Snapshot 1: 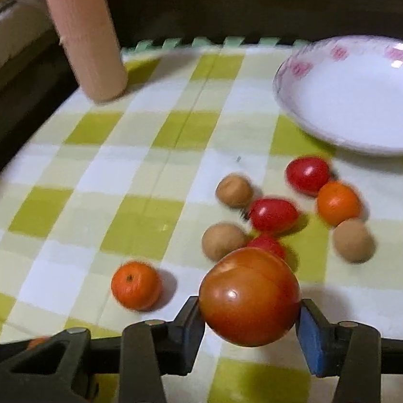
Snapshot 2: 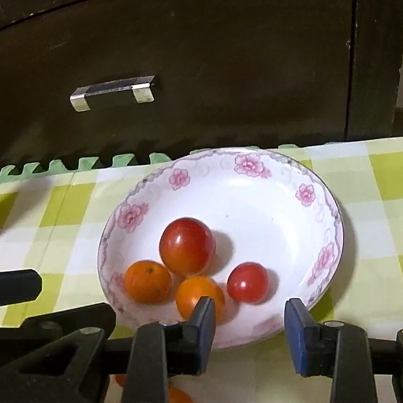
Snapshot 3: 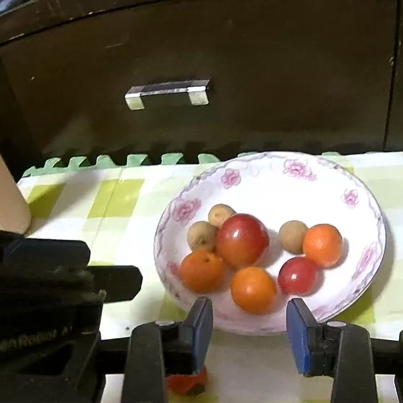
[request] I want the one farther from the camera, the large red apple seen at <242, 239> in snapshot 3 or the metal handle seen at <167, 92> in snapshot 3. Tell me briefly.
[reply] Looks like the metal handle.
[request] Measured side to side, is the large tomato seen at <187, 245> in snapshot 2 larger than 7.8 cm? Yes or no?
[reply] no
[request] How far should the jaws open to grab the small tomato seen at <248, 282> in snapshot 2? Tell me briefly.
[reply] 3.0 cm wide.
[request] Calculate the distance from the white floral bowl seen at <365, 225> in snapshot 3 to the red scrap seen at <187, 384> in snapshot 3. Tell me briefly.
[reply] 18.2 cm or so.
